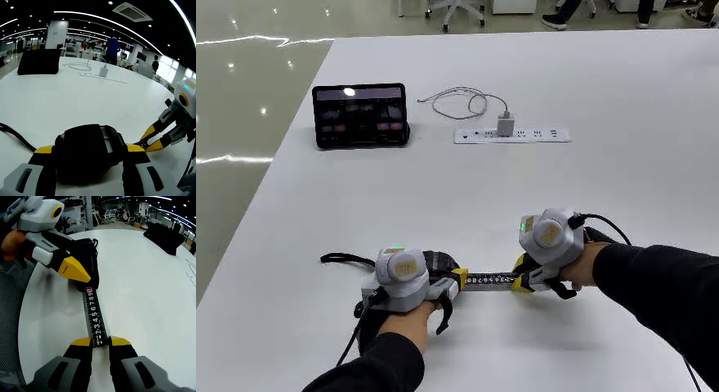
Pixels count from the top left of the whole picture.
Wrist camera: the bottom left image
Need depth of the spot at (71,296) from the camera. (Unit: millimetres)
168
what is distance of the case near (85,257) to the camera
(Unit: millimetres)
128
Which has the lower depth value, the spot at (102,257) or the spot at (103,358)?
spot at (103,358)
